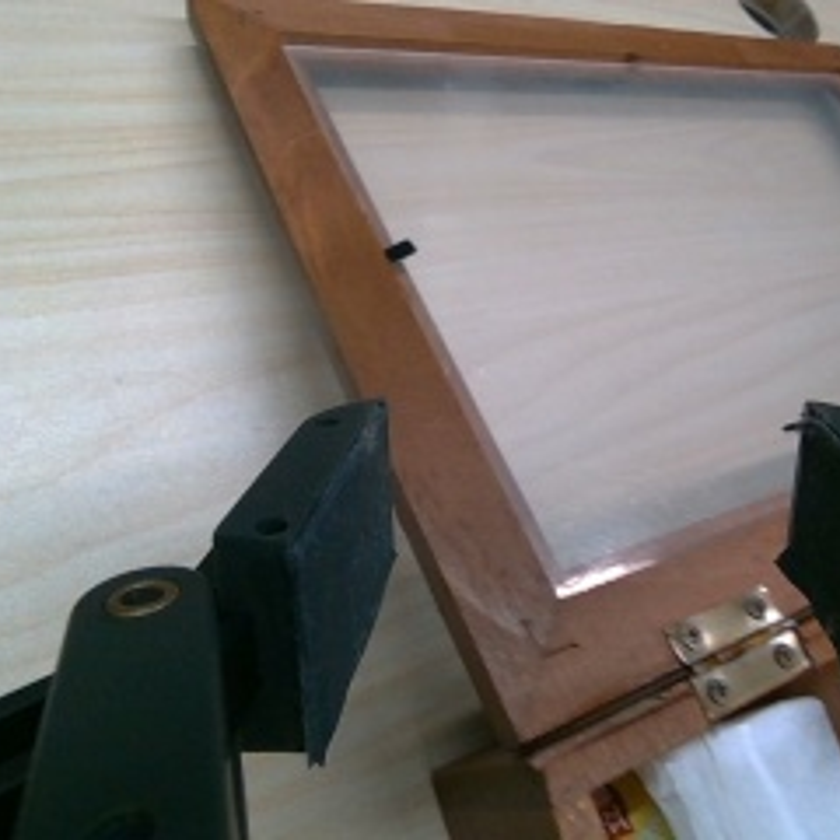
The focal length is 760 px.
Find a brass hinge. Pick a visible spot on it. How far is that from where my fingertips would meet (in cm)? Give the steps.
Where the fingertips would meet: pixel (596, 470), depth: about 11.4 cm
Brass hinge: pixel (736, 642), depth: about 13.0 cm
Forward = object depth - fingertip depth = 13.0 - 11.4 = 1.6 cm
Right of the fingertips: about 2.6 cm
Down from the fingertips: about 3.1 cm
Straight-line distance = sqrt(forward^2 + right^2 + down^2) = sqrt(1.6^2 + 2.6^2 + 3.1^2) = 4.4 cm
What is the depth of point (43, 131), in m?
0.173
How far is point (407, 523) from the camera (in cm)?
12.9
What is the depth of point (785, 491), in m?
0.215
